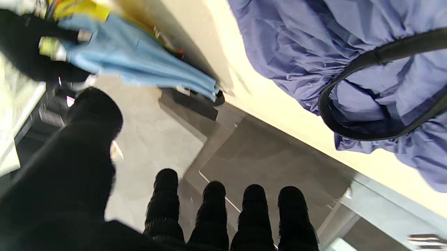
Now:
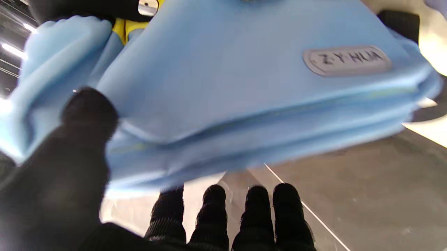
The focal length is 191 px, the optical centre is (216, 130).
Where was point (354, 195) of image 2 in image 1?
[270, 191]
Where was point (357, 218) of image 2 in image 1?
[273, 209]
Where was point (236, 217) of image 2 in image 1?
[184, 227]
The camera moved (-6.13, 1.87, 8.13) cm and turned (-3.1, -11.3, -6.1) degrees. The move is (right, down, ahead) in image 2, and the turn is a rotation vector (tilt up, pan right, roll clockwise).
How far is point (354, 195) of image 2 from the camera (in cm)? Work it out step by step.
Same point in image 1: (270, 191)
Lens distortion: small
Without the rotation = (270, 191) rotated by (3.1, 11.3, 6.1) degrees = (305, 192)
Parallax in x = 305 - 354 = -49 px
Pixels from centre = 305 - 216 = 89 px
Depth = (focal length * move right - pixels from centre * move ahead) / parallax = (191 * (-6.13) - 89 * 8.13) / (-49) = (-1170.83 - 723.57) / (-49) = -1894.4 / (-49) = 38.7 cm
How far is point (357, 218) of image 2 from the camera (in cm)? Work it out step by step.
Same point in image 1: (273, 209)
Lens distortion: small
Without the rotation = (273, 209) rotated by (3.1, 11.3, 6.1) degrees = (306, 211)
Parallax in x = 306 - 357 = -51 px
Pixels from centre = 306 - 216 = 90 px
Depth = (focal length * move right - pixels from centre * move ahead) / parallax = (191 * (-6.13) - 90 * 8.13) / (-51) = (-1170.83 - 731.7) / (-51) = -1902.53 / (-51) = 37.3 cm
